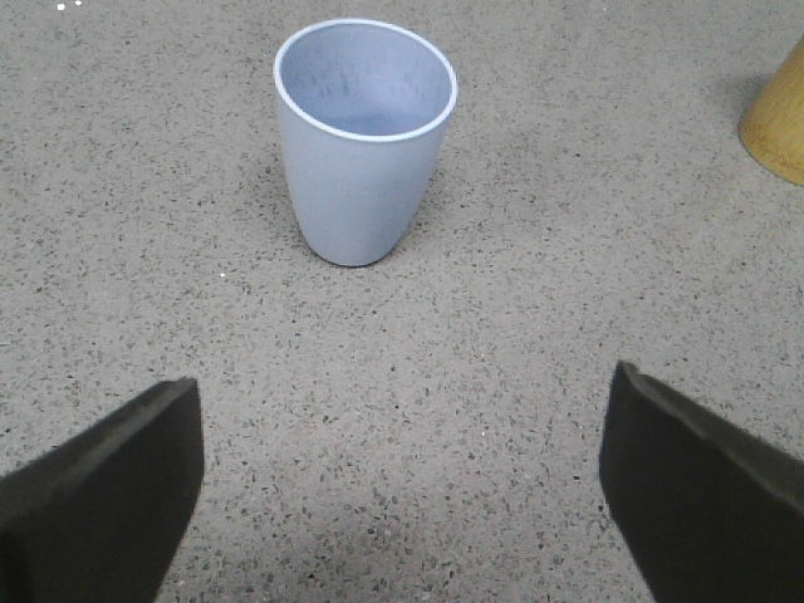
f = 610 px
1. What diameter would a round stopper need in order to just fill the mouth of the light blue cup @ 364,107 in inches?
around 2.9 inches
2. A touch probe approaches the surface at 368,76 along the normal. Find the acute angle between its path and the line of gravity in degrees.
around 88 degrees
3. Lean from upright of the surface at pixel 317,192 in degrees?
around 7 degrees
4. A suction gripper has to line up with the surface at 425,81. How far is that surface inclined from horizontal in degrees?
around 85 degrees
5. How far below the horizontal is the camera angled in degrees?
around 57 degrees
